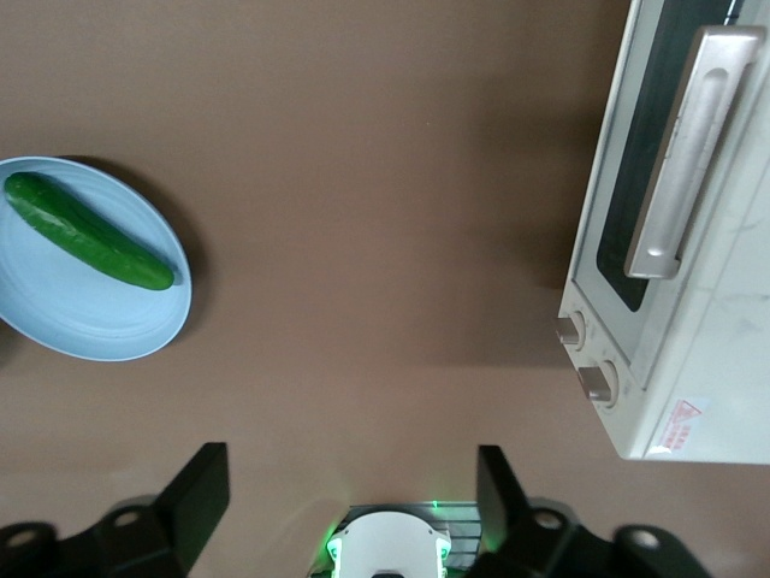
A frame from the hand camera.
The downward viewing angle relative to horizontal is 61°.
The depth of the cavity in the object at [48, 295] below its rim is 1.8 cm.
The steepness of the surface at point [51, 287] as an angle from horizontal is 3°.
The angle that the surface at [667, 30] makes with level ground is 84°.
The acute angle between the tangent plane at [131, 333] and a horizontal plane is 22°.
